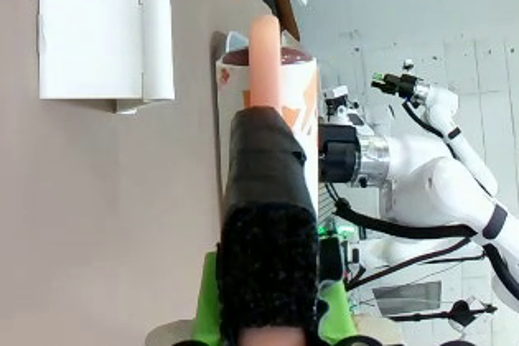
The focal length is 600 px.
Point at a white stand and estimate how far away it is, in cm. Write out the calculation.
Pixel: (104, 32)
Opposite edges: (38, 46), (172, 42)
Apparent size = √((172 − 38)² + (46 − 42)²) = 134 px
Real size ≈ 11.1 cm
Depth = focal length × real size / apparent size = 600 × 11.1 / 134 = 49.7 cm
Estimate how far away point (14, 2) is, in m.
0.442
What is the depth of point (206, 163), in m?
0.814
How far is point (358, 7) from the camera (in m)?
3.962
